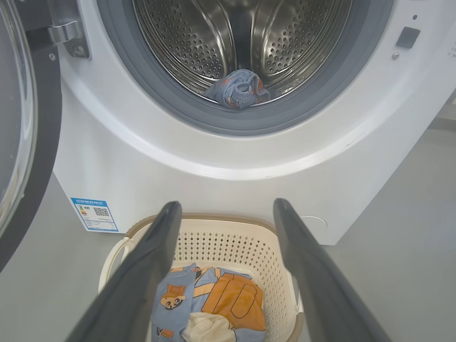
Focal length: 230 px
Is the light-blue garment seen at 239,91 wider than a width of 4 cm? Return JSON. -> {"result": true}
The basket seen at 226,241 won't move. To reach it, does the washing machine seen at 70,79 go up or down in the image? Return JSON. -> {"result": "down"}
If the robot picked up the light-blue garment seen at 239,91, which horizontal direction would it need to carry it to reach the washing machine seen at 70,79? Return JSON. -> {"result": "left"}
in the frame, does the washing machine seen at 70,79 sit left or right of the basket seen at 226,241? Return JSON. -> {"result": "left"}
Does the washing machine seen at 70,79 lie farther from the camera than the basket seen at 226,241, or closer to it? Return JSON. -> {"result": "closer"}
From the light-blue garment seen at 239,91, is the basket seen at 226,241 down or up in the frame? Return JSON. -> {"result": "down"}
